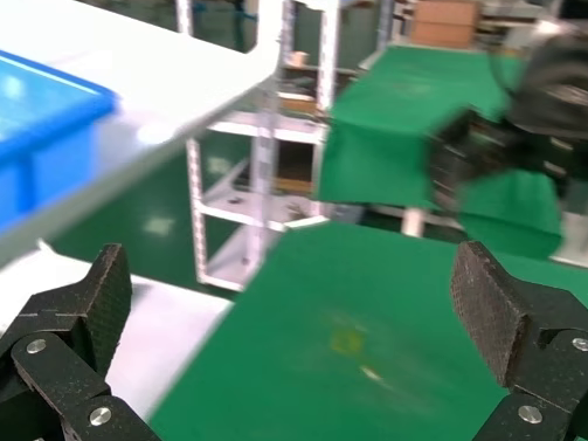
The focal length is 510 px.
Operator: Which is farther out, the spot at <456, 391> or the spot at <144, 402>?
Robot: Looks like the spot at <144, 402>.
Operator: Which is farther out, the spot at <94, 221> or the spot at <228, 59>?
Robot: Looks like the spot at <94, 221>.
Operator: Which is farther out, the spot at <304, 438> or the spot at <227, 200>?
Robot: Looks like the spot at <227, 200>.
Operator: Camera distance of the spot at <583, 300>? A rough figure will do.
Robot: Looks like 75 cm.
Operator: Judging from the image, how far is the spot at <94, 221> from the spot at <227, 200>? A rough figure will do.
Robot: ~99 cm
